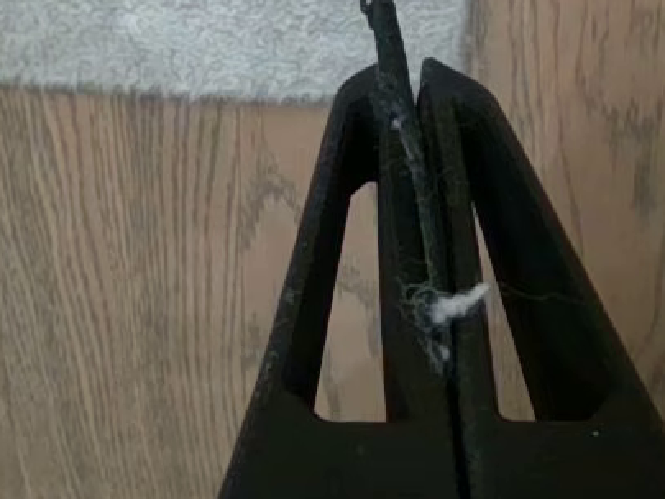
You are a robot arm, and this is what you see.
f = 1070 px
<question>the spot at pixel (224, 306) further from lens than the spot at pixel (123, 7)
Yes or no?</question>
<answer>yes</answer>
<question>I'd like to know which is nearer the camera: the spot at pixel (20, 294) or the spot at pixel (250, 73).</question>
<answer>the spot at pixel (250, 73)</answer>
<question>how far away is the spot at pixel (227, 271) from the camera in this shot</question>
<answer>about 54.3 cm</answer>
<question>Identify whichever of the spot at pixel (128, 338) and the spot at pixel (100, 59) lies farther from the camera.</question>
<answer>the spot at pixel (128, 338)</answer>
